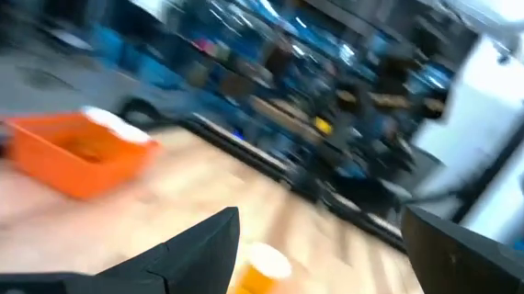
Operator: From the fingertips, how far forward (along the gripper axis) is the basket @ (x=83, y=177)? Use centimetres. Roughly is fine. Spell it out.
Robot: Twenty-one centimetres
Operator: What's the horizontal offset of the basket @ (x=83, y=177) from the tool tip in this view? Use centimetres. Roughly is fine. Spell it out.
Robot: Twenty-five centimetres to the left
